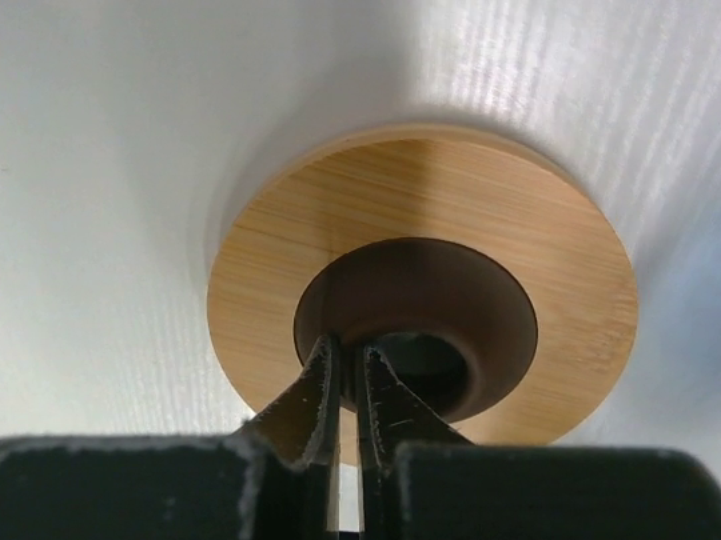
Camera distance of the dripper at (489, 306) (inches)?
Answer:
The distance from the camera to the dripper at (489, 306) is 5.5 in.
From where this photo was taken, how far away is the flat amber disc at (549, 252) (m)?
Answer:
Relative to the camera, the flat amber disc at (549, 252) sits at a depth of 0.135 m.
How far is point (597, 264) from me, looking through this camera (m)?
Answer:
The camera is separated from point (597, 264) by 0.136 m.
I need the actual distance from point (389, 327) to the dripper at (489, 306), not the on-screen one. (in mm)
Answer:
The segment joining point (389, 327) and the dripper at (489, 306) has a length of 27 mm.
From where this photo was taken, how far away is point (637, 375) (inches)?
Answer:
The depth of point (637, 375) is 6.7 in.
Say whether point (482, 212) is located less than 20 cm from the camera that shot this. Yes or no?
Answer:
Yes
